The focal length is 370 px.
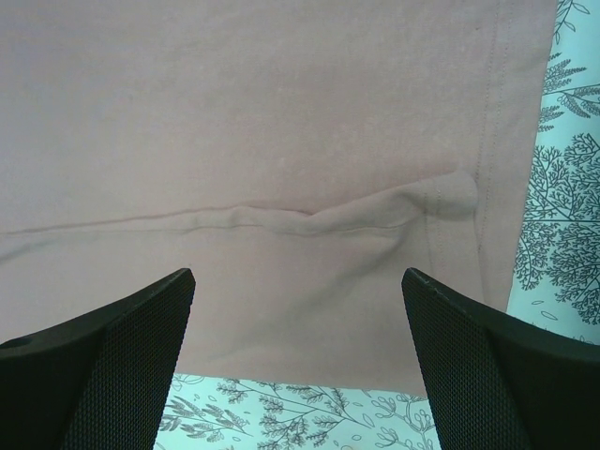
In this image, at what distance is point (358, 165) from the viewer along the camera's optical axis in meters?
0.22

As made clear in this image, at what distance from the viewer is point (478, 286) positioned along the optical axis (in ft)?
0.69

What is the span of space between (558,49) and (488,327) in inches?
6.62

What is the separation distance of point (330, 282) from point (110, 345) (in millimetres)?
164

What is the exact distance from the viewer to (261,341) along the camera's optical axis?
25.8cm

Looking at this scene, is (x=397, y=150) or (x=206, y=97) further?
(x=206, y=97)

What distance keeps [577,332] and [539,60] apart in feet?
0.48

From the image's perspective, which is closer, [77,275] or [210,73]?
[210,73]

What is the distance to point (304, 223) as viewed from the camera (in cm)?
23.3

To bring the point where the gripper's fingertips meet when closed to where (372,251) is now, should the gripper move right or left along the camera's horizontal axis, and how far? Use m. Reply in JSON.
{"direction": "right", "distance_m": 0.045}

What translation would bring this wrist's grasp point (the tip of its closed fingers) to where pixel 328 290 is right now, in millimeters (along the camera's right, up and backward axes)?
(20, -20, -88)

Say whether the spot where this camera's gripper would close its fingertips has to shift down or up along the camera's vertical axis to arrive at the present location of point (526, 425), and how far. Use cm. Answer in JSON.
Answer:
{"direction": "down", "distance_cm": 1.7}

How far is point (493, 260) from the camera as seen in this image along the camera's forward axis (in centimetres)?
20.6

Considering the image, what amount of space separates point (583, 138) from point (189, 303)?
0.20 meters

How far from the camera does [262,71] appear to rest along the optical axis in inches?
8.72

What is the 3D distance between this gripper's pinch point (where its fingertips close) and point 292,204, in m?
0.09

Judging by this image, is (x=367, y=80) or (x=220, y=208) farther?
(x=220, y=208)

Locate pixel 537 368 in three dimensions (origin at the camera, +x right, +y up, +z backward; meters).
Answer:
(0.042, -0.025, -0.064)

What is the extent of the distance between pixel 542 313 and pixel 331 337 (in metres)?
0.12

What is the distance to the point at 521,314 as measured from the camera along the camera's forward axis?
0.21 meters

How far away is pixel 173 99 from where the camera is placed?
0.788ft

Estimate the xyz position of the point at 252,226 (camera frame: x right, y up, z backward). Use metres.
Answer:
(-0.031, 0.002, -0.243)

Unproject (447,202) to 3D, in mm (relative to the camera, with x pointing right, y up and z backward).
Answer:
(83, 15, -207)

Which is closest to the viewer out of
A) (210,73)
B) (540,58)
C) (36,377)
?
(36,377)

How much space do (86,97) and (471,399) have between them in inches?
11.41

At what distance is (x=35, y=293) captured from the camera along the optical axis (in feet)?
1.02

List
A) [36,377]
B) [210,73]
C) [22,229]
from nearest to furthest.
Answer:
[36,377]
[210,73]
[22,229]
